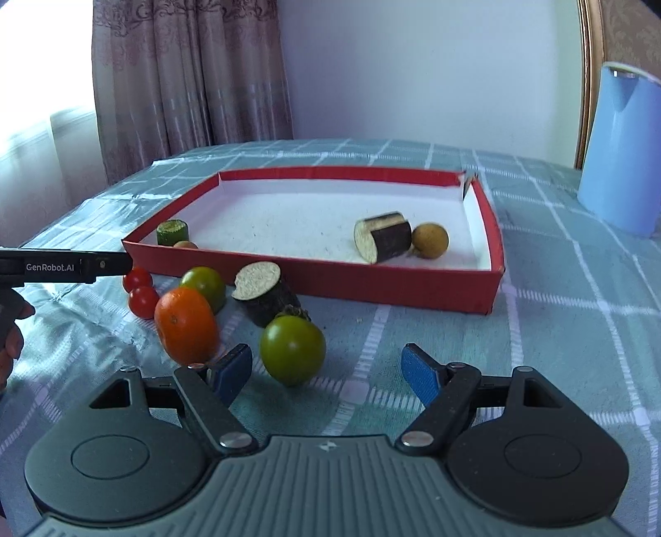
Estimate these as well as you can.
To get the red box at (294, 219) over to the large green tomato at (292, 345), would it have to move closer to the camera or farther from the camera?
Closer
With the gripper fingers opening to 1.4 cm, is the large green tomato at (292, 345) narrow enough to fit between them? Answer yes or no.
No
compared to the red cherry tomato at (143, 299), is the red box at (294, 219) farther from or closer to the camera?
Farther
